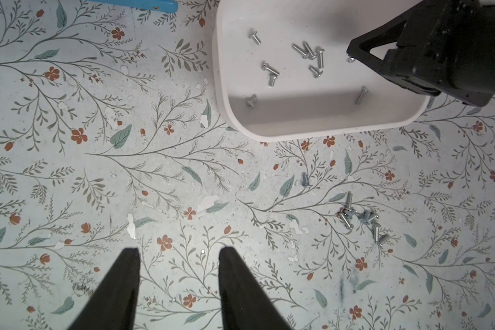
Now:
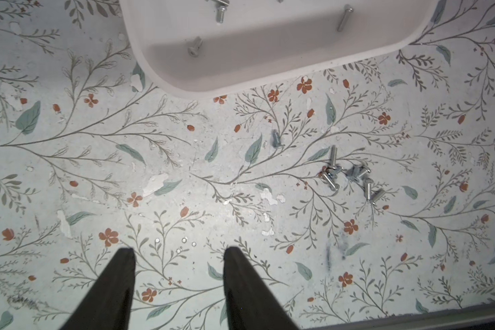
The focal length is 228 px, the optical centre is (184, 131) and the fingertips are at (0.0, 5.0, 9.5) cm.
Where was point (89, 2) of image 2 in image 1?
[179, 59]
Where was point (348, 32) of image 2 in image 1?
[364, 106]
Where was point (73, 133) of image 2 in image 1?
[151, 152]
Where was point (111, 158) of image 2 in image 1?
[176, 177]
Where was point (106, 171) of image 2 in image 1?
[171, 186]
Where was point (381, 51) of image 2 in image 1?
[390, 125]
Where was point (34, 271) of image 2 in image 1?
[99, 263]
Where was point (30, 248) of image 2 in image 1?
[100, 242]
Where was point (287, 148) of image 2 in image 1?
[313, 189]
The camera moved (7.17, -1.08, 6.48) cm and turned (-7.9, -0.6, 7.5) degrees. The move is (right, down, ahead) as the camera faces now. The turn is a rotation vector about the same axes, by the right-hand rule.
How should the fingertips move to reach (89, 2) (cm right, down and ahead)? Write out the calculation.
Same point in image 1: (179, 59)
Lens distortion: small
With the camera's turn undone = (179, 59) rotated by (7.9, 0.6, -7.5) degrees = (169, 24)
Disparity in x = 169 - 89 = 80 px
Pixels from centre = 169 - 184 = -15 px
Depth = (focal length · move right - pixels from centre · move ahead) / disparity = (228 · 7.17 - (-15) · 6.48) / 80 = (1634.76 - (-97.2)) / 80 = 1731.96 / 80 = 21.6 cm
Right of the camera ≈ -9.0 cm
Down from the camera ≈ -11.5 cm
Offset = (right, down, depth) - fingertips = (-9.0, -11.5, 21.6) - (0.0, 5.0, 9.5) = (-9.0, -16.5, 12.1) cm
If I closed now, would that point be between the fingertips? no
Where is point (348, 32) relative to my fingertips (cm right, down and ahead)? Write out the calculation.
Same point in image 1: (364, 106)
Lens distortion: small
With the camera's turn undone = (364, 106) rotated by (7.9, 0.6, -7.5) degrees = (367, 48)
Disparity in x = 367 - 348 = 19 px
Pixels from centre = 367 - 184 = 183 px
Depth = (focal length · move right - pixels from centre · move ahead) / disparity = (228 · 7.17 - 183 · 6.48) / 19 = (1634.76 - 1185.84) / 19 = 448.92 / 19 = 23.6 cm
Right of the camera ≈ 17.2 cm
Down from the camera ≈ -9.7 cm
Offset = (right, down, depth) - fingertips = (17.2, -9.7, 23.6) - (0.0, 5.0, 9.5) = (17.2, -14.7, 14.1) cm
If I closed now, would that point be between the fingertips? no
